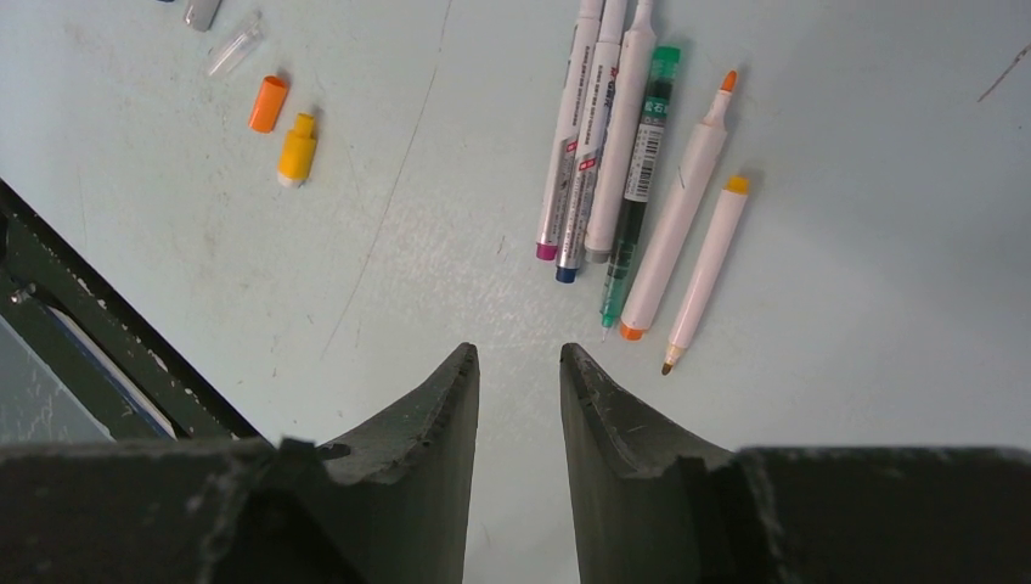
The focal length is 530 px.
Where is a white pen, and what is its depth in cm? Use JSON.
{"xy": [736, 191], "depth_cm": 19.7}
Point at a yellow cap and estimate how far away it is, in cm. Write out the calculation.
Location: (298, 146)
Endpoints: (289, 185), (308, 114)
Size in pixels = sqrt((308 - 289)**2 + (185 - 114)**2) = 73 px
True size ~ 4.0 cm
Depth = focal length * true size / size in pixels = 530 * 4.0 / 73 = 29.0 cm
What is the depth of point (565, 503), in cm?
27.5
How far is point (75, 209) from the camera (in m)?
0.408
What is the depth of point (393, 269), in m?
0.286
